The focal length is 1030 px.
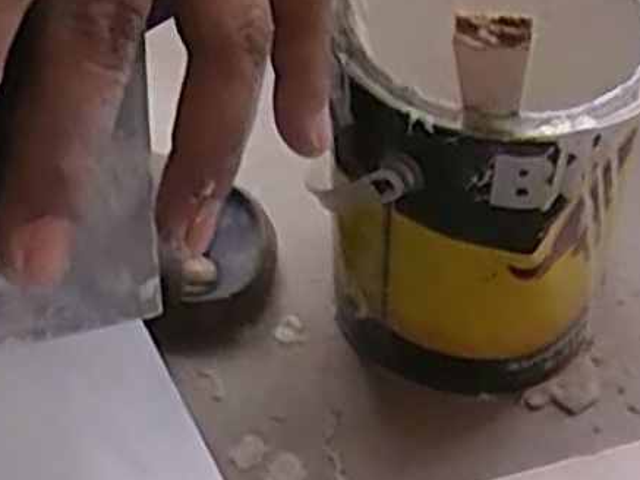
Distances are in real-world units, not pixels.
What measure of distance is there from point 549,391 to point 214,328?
0.20m

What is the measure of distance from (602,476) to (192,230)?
0.728 feet

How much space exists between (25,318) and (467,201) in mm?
262

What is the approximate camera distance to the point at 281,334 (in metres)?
0.60

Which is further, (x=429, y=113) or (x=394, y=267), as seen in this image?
(x=394, y=267)

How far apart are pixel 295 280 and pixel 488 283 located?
6.82 inches

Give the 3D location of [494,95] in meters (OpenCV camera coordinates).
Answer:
(0.075, -0.062, 0.444)

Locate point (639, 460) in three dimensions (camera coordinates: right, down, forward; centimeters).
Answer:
(12.3, 8.5, 38.8)

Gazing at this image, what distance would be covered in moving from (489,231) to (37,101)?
0.936 ft

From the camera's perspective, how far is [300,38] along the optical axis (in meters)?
0.25

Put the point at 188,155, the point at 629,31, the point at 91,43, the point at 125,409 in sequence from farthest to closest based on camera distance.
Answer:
the point at 629,31 > the point at 125,409 > the point at 188,155 > the point at 91,43

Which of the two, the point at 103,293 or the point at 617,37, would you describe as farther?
the point at 617,37

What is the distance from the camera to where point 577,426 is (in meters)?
0.56

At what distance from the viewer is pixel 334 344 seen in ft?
1.97

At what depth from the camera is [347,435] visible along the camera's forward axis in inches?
22.01

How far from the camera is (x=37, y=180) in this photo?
208 millimetres

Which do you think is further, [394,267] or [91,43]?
[394,267]

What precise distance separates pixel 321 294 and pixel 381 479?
0.12 m

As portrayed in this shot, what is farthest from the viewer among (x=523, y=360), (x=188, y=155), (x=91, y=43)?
(x=523, y=360)

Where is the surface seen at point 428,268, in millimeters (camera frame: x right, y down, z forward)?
(51, 14, 489)

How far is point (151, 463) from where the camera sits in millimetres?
376

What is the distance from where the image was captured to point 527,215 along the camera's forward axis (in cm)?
45.1

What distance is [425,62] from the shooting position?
0.55 m
